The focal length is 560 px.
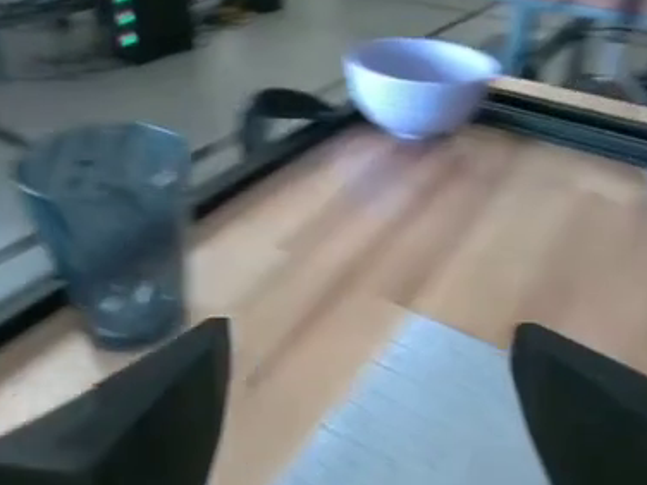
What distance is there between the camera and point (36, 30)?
3.654 m

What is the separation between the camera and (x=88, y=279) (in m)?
0.301

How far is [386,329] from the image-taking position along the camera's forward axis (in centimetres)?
38.1

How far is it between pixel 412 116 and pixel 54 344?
0.386 m

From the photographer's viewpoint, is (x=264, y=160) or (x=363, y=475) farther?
(x=264, y=160)

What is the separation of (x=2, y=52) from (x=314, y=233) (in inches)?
147.78

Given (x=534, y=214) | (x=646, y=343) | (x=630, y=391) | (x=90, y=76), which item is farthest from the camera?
(x=90, y=76)

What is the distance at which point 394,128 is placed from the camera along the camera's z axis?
58.7 centimetres

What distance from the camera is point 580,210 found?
1.730 feet

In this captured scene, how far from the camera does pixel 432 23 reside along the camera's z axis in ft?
12.160

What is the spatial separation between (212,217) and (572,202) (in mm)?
344

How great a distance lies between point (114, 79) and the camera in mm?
3227

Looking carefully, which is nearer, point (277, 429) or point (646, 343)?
point (277, 429)

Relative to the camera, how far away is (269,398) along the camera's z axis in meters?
0.327

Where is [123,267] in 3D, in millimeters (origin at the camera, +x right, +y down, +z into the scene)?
(-108, 14, 301)

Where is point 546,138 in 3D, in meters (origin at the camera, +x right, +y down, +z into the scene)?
(0.265, -0.123, 0.659)

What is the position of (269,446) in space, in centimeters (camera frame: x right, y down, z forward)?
(-2.9, 11.1, 30.0)

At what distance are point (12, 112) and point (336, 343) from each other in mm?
2972

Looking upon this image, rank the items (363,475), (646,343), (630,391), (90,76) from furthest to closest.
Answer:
1. (90,76)
2. (646,343)
3. (363,475)
4. (630,391)

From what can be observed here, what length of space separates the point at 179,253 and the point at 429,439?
0.579 feet

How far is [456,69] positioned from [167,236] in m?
0.456

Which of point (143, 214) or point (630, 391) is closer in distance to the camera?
point (630, 391)

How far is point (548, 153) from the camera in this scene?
63.4cm
